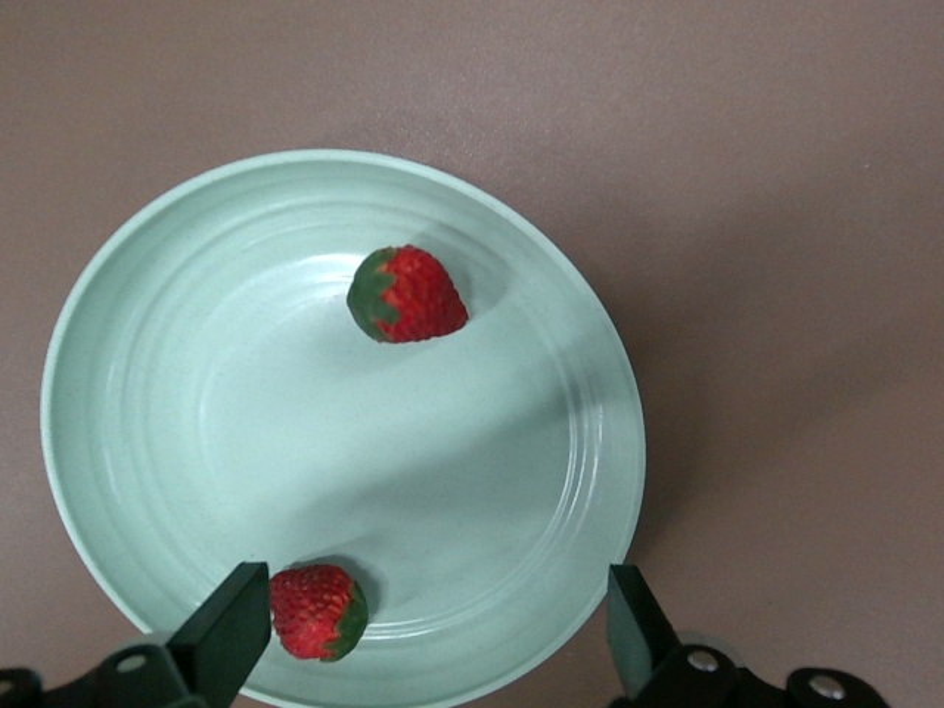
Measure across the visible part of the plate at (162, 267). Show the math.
Physical size ≈ 19.4 cm
Edges: (42, 429), (643, 429)
Apparent size = 643 − 42 = 601 px
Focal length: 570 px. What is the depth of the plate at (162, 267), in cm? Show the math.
Depth = focal length × physical size ÷ apparent size = 570 × 19.4 ÷ 601 = 18.4 cm
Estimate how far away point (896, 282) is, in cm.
19.0
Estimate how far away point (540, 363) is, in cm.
19.4
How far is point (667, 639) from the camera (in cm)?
11.5
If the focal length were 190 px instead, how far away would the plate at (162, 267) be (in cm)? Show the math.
Depth = focal length × physical size ÷ apparent size = 190 × 19.4 ÷ 601 = 6.1 cm
